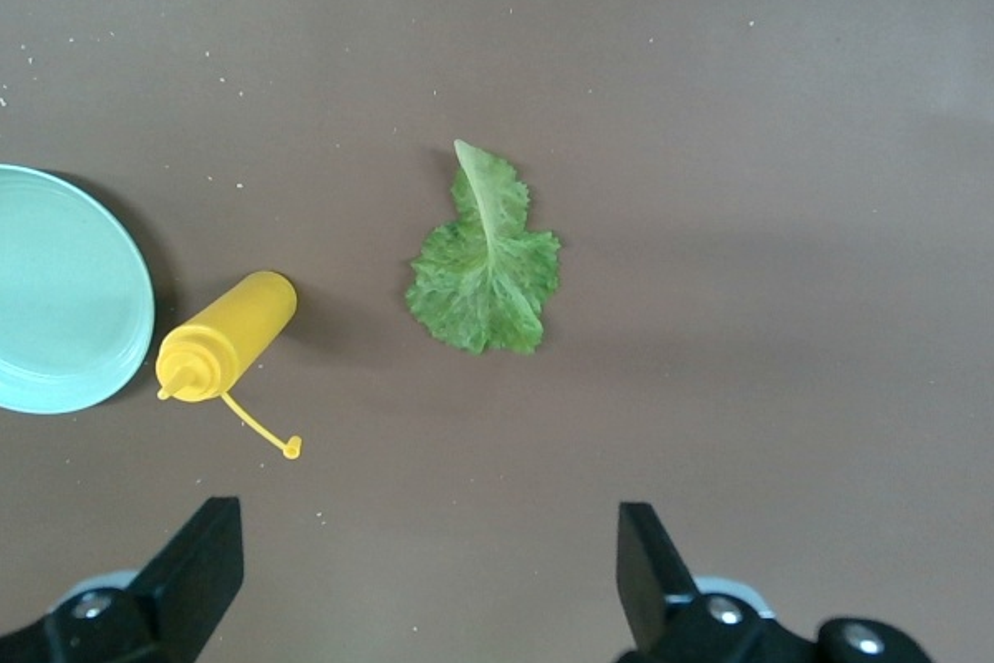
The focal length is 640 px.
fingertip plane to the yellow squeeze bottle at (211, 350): 207 millimeters
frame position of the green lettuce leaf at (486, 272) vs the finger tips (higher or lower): higher
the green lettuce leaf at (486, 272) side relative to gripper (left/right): right
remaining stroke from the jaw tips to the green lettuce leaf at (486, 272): 328 millimeters
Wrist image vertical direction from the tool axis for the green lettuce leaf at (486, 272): up
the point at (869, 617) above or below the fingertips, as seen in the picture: below
